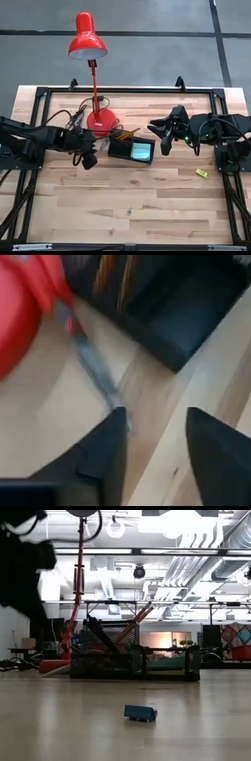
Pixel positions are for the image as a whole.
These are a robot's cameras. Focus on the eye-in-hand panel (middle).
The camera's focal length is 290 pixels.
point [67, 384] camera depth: 19.8 cm
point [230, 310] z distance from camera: 21.7 cm
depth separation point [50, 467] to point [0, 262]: 12.5 cm
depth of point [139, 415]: 19.5 cm
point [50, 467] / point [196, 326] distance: 16.2 cm
